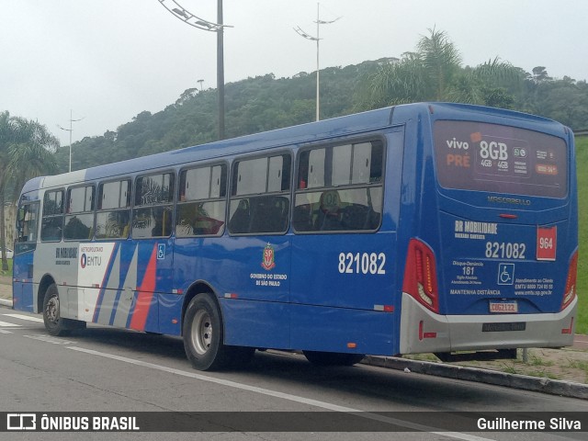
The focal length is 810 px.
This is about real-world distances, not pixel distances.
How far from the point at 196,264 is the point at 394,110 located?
4462mm

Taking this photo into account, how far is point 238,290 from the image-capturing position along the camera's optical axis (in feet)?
36.8

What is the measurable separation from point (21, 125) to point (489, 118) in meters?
39.9

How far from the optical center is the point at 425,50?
88.6 ft

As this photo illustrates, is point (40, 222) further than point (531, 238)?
Yes

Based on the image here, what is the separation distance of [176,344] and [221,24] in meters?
7.35

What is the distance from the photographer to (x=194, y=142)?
42.5 metres

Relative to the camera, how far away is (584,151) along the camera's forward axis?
29172 millimetres

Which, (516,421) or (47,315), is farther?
(47,315)

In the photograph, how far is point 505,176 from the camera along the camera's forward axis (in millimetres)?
9336

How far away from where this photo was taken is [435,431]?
7824 millimetres

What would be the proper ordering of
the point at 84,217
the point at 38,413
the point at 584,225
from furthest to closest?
the point at 584,225, the point at 84,217, the point at 38,413

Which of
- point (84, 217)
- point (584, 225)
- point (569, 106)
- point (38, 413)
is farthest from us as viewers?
point (569, 106)

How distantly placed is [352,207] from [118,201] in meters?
6.54

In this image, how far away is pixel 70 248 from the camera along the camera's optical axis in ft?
53.1

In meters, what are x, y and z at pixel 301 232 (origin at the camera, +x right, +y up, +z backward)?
(0.10, -0.15, -10.13)

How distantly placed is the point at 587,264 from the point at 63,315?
1412 centimetres

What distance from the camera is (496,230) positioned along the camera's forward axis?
9172mm

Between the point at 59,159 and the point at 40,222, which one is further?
the point at 59,159

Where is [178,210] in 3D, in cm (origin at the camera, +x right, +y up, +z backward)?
(-181, 15, -1280)

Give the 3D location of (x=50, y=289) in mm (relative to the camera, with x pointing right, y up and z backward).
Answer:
(-5114, -1454, -17062)

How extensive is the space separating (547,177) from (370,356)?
14.4 ft

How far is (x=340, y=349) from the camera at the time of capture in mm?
9289
